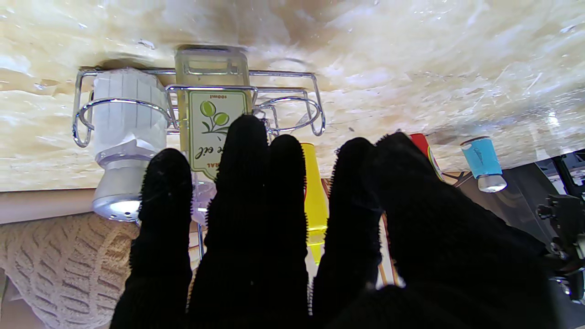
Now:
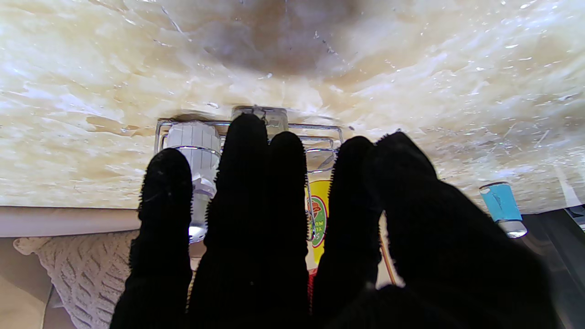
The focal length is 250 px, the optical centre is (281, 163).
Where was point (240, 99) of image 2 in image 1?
[182, 34]
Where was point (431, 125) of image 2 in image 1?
[418, 69]
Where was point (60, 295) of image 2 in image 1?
[17, 287]
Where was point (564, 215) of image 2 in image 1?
[534, 169]
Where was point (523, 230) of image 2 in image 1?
[503, 184]
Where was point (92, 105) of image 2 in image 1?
out of view
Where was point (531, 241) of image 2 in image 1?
[504, 195]
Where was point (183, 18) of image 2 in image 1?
out of view
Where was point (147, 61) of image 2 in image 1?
out of view
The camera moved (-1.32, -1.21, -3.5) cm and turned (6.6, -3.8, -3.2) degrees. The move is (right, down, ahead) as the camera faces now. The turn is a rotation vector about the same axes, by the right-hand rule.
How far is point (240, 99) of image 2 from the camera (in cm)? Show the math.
In image 1: (182, 34)
Lens distortion: small
Corrected for the turn = (182, 34) rotated by (-6.6, 3.8, 3.2) degrees = (211, 67)
Shift in y = 67 − 99 = -32 px
Pixels from centre = 67 − 163 = -96 px
Depth = (focal length × move down − pixels from centre × move ahead) / shift = (250 × (-1.21) − (-96) × (-3.5)) / (-32) = (-302.5 − 336) / (-32) = -638.5 / (-32) = 20.0 cm
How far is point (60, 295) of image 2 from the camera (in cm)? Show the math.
In image 1: (17, 287)
Lens distortion: too large to triangulate
Depth by eye ≈ 34.4 cm
